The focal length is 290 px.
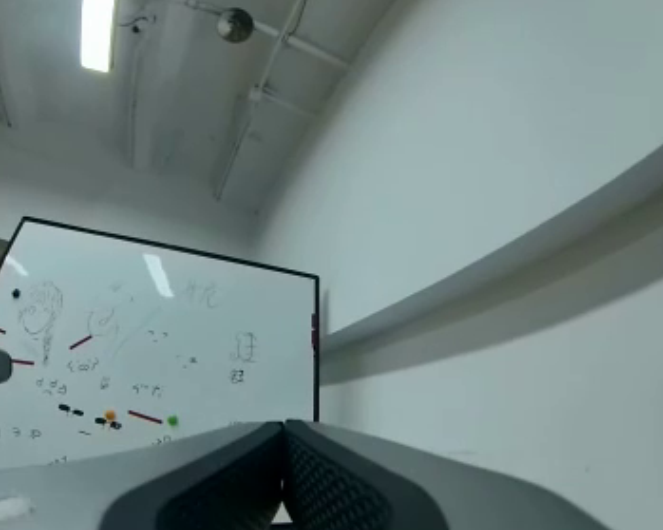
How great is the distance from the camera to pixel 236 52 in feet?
5.238

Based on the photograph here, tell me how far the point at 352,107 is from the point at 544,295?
125.4 cm

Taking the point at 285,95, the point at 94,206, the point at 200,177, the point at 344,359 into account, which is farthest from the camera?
the point at 200,177

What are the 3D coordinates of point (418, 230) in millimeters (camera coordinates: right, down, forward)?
(244, -95, 794)

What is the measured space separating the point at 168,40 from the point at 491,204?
209.8 centimetres

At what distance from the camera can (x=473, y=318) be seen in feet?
2.423

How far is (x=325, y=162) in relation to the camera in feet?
5.039

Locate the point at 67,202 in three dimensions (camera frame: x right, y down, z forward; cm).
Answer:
(-223.9, -57.6, 182.0)

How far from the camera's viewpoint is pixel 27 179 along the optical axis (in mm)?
1666

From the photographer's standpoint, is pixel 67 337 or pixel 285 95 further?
pixel 285 95

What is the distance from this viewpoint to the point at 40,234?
0.691 m

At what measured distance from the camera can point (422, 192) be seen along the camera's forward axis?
2.681 ft

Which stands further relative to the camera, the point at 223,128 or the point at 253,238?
the point at 253,238

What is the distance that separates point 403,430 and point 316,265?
778 millimetres

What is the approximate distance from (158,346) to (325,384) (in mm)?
785

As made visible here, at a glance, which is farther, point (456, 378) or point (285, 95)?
point (285, 95)

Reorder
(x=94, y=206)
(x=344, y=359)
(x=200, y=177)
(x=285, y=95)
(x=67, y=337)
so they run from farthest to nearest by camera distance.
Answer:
(x=200, y=177)
(x=94, y=206)
(x=285, y=95)
(x=344, y=359)
(x=67, y=337)

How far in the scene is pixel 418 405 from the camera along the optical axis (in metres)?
0.803

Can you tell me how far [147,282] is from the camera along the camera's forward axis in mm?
815

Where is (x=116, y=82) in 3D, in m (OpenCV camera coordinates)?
(-1.671, -1.520, 1.702)

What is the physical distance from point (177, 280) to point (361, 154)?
2.931 feet

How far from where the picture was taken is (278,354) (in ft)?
2.991

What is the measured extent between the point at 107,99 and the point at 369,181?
242.1cm
